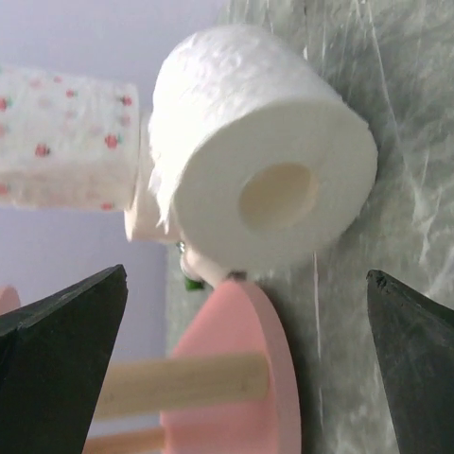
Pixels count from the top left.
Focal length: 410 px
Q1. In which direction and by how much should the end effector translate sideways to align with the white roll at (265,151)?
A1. 0.3 inches to the right

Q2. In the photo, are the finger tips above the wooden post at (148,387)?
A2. yes

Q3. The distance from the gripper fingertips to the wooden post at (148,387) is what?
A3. 4.7 inches

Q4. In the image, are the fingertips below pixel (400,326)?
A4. no

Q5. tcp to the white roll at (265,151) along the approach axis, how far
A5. 2.3 inches

